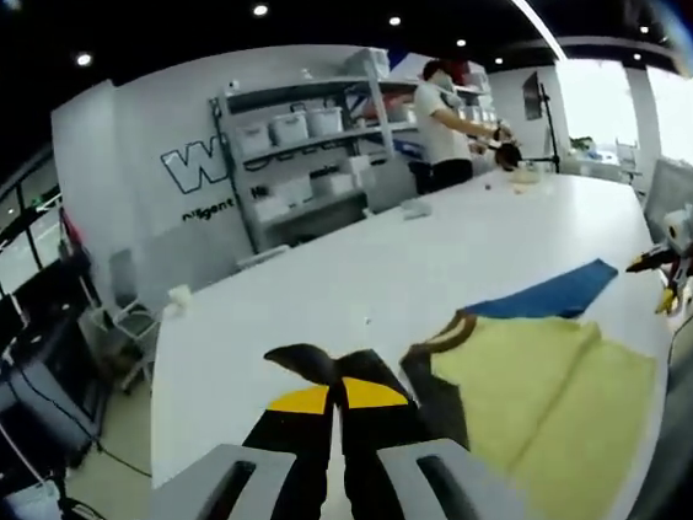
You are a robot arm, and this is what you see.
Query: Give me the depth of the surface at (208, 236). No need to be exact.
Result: By my estimate, the surface at (208, 236) is 1.18 m from the camera.
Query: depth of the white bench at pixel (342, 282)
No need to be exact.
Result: Looking through the camera, the white bench at pixel (342, 282) is about 0.69 m away.
